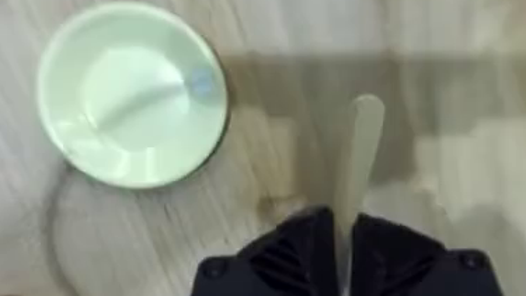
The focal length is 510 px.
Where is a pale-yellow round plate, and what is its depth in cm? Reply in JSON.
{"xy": [131, 86], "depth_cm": 22.9}
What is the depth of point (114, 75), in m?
0.23
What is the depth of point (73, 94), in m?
0.23
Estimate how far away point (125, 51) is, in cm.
22.6
